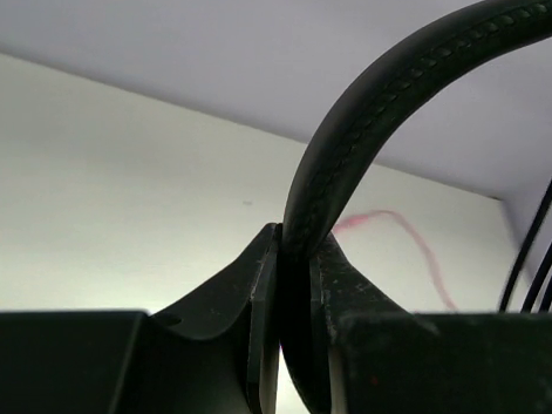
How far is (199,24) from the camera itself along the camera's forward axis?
527 millimetres

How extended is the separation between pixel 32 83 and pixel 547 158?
836 millimetres

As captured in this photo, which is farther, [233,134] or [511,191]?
[511,191]

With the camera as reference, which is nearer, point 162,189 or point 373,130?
point 373,130

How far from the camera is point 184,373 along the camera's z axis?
49 millimetres

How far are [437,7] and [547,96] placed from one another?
0.277 m

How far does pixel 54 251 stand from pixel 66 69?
0.784 ft

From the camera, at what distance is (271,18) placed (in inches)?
20.58

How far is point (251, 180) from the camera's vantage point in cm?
63.5

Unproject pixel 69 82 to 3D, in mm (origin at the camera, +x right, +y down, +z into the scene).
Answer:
(-249, -151, 569)

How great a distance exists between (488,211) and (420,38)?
88.4 centimetres

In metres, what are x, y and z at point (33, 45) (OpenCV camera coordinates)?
(-0.281, -0.188, 0.544)

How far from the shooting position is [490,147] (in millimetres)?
772

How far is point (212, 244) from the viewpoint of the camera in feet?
1.842

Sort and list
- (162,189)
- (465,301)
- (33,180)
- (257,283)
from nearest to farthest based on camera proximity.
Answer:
(257,283) < (33,180) < (162,189) < (465,301)

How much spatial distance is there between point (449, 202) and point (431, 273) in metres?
0.180

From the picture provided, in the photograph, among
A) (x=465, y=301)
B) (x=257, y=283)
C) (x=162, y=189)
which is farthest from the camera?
(x=465, y=301)

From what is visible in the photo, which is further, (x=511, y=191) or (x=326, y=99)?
(x=511, y=191)

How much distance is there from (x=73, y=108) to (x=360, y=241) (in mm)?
422

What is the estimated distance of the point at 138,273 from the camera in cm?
50.4

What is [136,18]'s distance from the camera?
0.518m

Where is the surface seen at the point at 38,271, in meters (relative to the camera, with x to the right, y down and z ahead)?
(-0.226, 0.061, 0.460)

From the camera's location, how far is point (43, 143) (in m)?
0.519
